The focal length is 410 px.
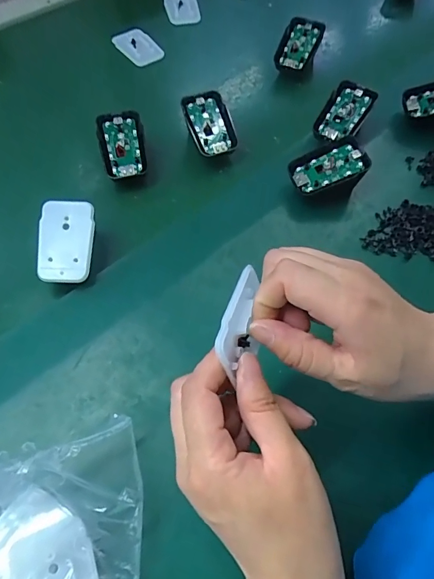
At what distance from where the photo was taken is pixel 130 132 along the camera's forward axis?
15.94 inches

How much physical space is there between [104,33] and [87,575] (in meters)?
0.655

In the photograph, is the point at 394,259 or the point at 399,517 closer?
the point at 399,517

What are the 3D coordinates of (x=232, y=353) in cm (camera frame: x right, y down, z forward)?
(0.8, 3.4, 21.6)

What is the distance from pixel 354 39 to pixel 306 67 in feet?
0.971

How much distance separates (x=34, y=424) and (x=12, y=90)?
584 mm

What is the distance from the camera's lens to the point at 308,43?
481 millimetres

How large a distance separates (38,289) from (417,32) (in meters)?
0.710

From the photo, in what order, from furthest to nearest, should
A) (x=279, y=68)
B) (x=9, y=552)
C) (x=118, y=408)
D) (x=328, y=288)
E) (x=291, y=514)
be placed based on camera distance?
(x=279, y=68)
(x=118, y=408)
(x=9, y=552)
(x=328, y=288)
(x=291, y=514)

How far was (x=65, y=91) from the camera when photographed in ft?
2.187

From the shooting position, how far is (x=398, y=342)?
196 mm

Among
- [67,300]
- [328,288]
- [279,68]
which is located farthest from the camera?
[279,68]

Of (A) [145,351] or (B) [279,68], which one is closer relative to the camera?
(A) [145,351]

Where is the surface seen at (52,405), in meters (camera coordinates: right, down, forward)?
(-0.121, 0.085, 0.298)

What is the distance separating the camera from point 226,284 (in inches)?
14.33

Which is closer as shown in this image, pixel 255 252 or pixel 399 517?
pixel 399 517

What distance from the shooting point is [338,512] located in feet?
0.886

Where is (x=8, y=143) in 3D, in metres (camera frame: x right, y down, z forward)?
(-0.364, -0.254, 0.709)

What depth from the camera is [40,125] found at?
70.5 cm

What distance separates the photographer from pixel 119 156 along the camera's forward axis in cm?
39.9

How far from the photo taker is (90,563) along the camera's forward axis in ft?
0.791

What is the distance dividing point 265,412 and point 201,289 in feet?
0.568

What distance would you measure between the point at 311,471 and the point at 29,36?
2.268ft
